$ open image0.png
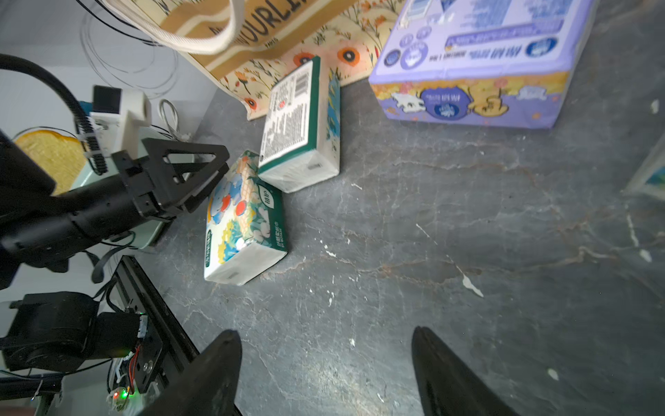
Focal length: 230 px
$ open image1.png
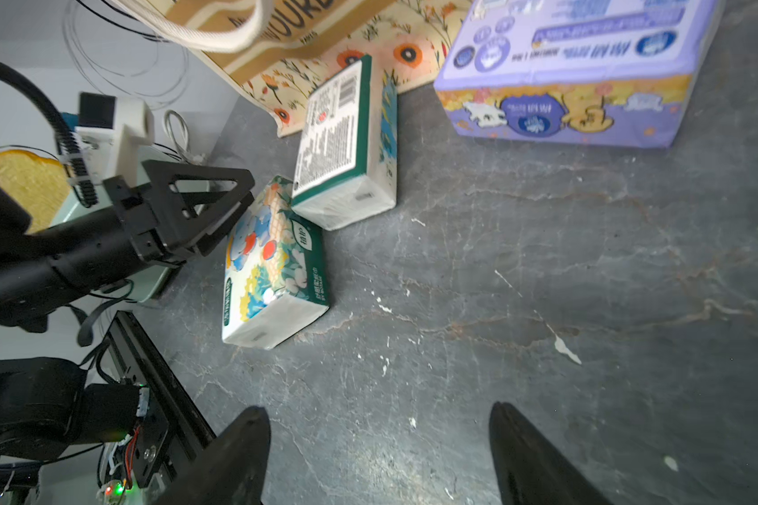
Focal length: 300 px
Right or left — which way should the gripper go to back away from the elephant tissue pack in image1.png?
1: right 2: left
2: left
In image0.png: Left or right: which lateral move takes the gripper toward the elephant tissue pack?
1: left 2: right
2: right
